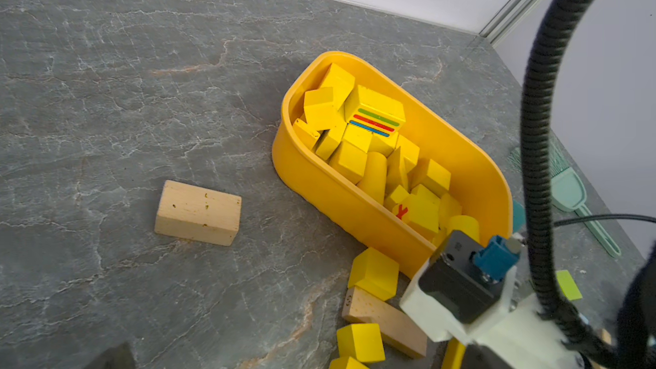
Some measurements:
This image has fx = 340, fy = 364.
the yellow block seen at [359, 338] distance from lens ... 25.3 centimeters
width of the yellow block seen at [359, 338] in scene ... 3.4 centimeters
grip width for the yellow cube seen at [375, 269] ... 3.9 centimeters
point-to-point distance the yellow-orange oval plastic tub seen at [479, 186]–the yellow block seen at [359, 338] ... 22.8 centimeters
